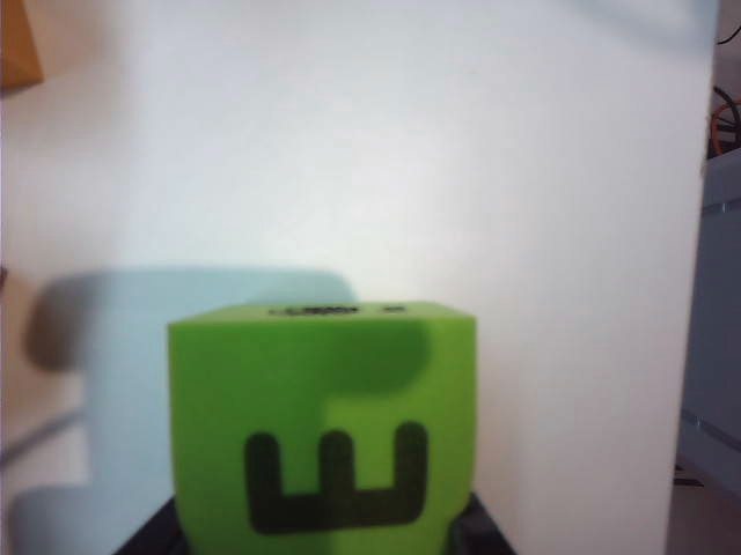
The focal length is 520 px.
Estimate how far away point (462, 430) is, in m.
0.088
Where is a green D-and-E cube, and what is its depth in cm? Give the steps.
Location: (322, 419)
Edges: (171, 428), (474, 428)
Apparent size = 474 − 171 = 303 px
Physical size ≈ 4.9 cm
Depth = focal length × physical size / apparent size = 520 × 4.9 / 303 = 8.4 cm
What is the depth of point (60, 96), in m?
0.133
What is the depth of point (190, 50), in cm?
13.5
